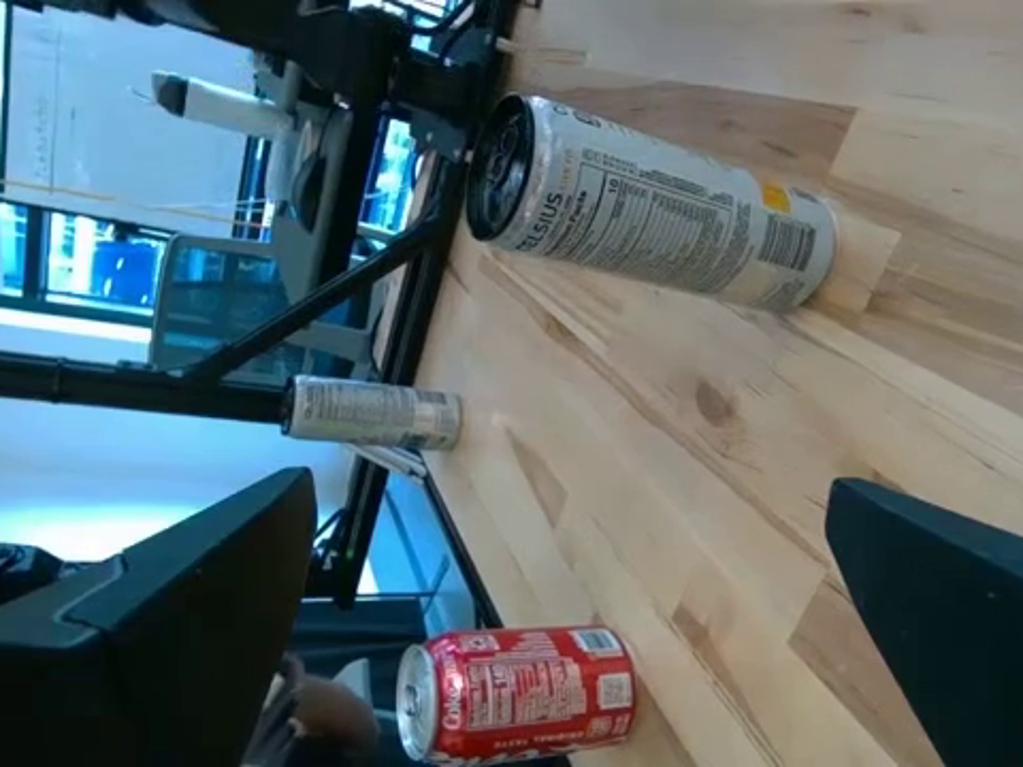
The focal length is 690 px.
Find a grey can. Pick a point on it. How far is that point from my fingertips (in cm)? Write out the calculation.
Where the fingertips would meet: at (586, 502), depth: about 10.9 cm
Grey can: at (591, 194), depth: about 24.8 cm
Ahead = object depth - fingertip depth = 24.8 - 10.9 = 13.9 cm
Right of the fingertips: about 1.5 cm
Down from the fingertips: about -8.7 cm
Distance = sqrt(ahead^2 + right^2 + down^2) = sqrt(13.9^2 + 1.5^2 + (-8.7)^2) = 16.5 cm
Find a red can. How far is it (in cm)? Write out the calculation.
Position in the image: (512, 695)
Edge pixels: (398, 700), (633, 692)
Size in the image = sqrt((633 - 398)^2 + (700 - 692)^2) = 235 px
Actual size: about 12.8 cm
Distance from the camera = focal length * actual size / size in the image = 690 * 12.8 / 235 = 37.6 cm
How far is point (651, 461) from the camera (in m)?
0.404
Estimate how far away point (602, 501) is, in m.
0.443
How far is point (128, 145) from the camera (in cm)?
257.1
